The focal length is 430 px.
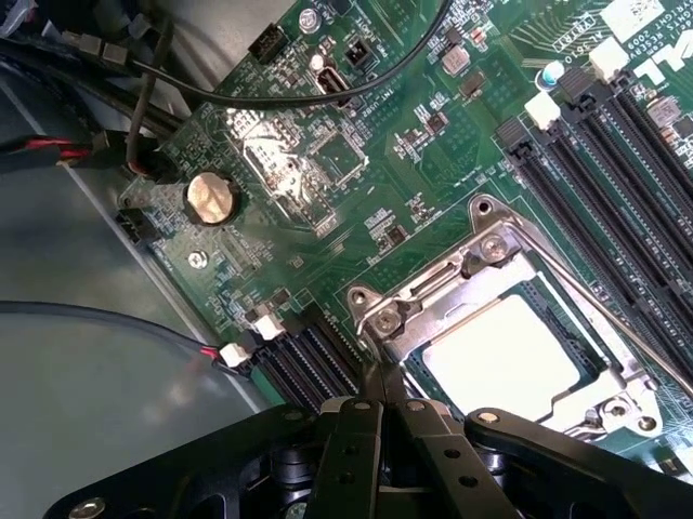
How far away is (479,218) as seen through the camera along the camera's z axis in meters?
0.148

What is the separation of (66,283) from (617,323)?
18.9cm

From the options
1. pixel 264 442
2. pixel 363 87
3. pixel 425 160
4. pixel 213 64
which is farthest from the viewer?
pixel 213 64

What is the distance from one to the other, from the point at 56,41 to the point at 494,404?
0.223m

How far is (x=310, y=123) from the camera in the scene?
0.157 meters

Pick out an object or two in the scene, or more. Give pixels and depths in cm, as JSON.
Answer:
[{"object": "cpu", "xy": [505, 353], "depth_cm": 14.9}]

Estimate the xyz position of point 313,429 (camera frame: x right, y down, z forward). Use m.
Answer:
(-0.008, 0.041, 0.106)

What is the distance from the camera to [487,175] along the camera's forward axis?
0.145 m

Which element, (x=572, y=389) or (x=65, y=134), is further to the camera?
(x=65, y=134)

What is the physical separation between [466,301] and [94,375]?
0.125 m

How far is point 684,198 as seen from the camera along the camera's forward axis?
12.7 cm

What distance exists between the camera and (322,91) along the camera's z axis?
0.140m

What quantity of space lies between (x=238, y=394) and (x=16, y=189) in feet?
0.373

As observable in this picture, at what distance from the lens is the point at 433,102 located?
0.145 meters

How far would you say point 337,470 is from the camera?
0.264 feet

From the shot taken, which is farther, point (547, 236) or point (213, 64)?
point (213, 64)

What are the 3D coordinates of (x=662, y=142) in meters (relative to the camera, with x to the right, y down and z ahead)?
(0.096, -0.037, 0.128)

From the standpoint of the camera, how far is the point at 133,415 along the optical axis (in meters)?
0.137
